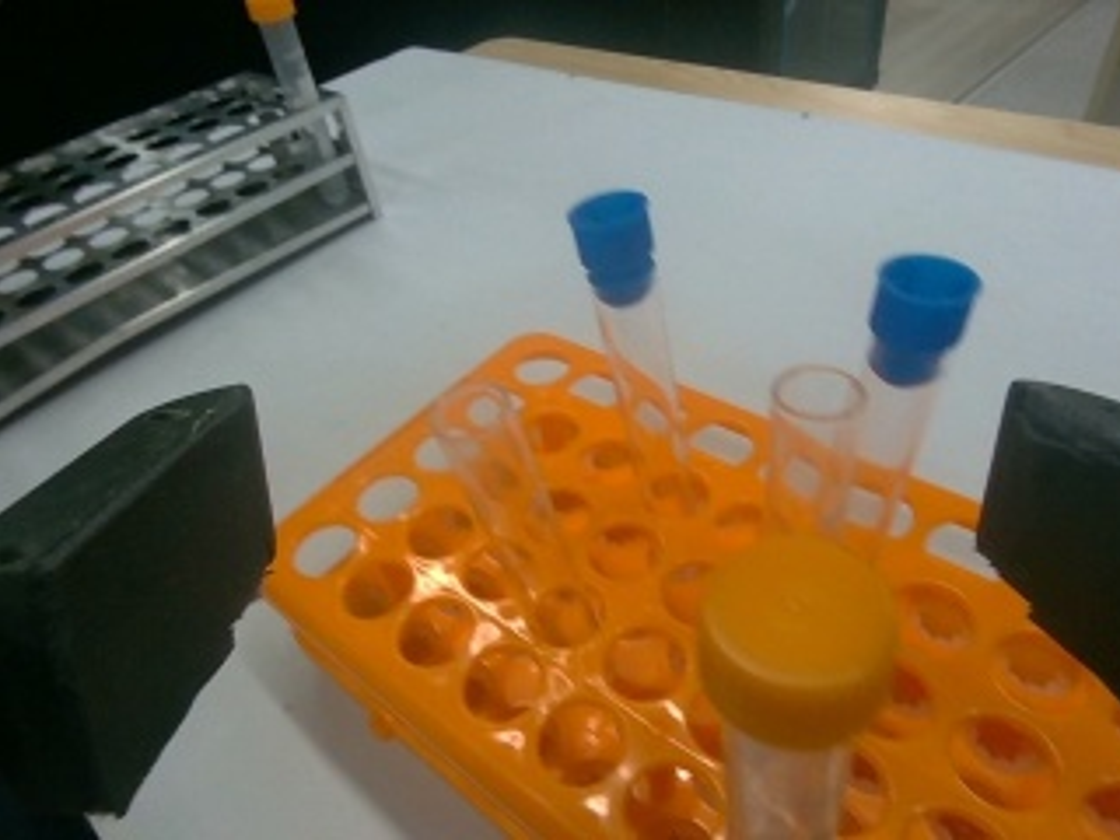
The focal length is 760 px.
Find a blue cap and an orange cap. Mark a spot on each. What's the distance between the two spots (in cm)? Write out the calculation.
Blue cap: pixel (929, 288), depth ≈ 12.7 cm
Orange cap: pixel (799, 607), depth ≈ 8.0 cm
Gap across the image ≈ 5.5 cm
Depth gap = 12.7 − 8.0 = 4.7 cm
Distance = √(gap across the image² + depth gap²) = √(5.5² + 4.7²) = 7.2 cm
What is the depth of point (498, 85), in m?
0.599
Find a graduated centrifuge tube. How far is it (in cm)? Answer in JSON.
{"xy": [610, 218], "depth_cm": 15.2}
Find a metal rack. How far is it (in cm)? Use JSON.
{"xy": [120, 218], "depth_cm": 37.9}
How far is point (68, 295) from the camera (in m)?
0.344
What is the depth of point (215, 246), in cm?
39.5
